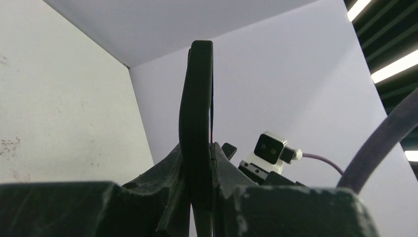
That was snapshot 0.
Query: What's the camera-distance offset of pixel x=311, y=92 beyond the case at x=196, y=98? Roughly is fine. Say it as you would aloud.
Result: Seventy-five centimetres
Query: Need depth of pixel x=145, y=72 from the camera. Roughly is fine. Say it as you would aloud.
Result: Ninety-two centimetres
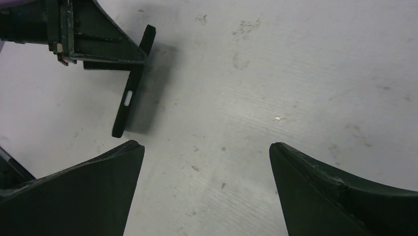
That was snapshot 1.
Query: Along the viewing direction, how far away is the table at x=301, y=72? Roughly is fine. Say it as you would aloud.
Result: Twenty-five centimetres
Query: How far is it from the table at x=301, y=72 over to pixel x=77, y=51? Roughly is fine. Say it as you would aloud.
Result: Twenty-five centimetres
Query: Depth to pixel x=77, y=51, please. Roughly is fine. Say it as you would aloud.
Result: Twenty-three centimetres
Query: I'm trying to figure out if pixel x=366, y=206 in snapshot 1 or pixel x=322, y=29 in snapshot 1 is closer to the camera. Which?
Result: Pixel x=366, y=206 in snapshot 1
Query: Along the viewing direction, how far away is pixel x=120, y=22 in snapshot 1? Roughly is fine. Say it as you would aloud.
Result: Thirty-nine centimetres
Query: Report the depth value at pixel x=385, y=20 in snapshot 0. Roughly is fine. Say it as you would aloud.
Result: One hundred fifty-two centimetres
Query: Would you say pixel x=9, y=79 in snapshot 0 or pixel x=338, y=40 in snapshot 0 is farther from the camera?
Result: Pixel x=338, y=40 in snapshot 0
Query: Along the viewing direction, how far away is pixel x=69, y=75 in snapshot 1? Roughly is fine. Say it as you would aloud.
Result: Forty-two centimetres
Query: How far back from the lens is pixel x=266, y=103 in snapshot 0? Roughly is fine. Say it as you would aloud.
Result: Eighty-four centimetres
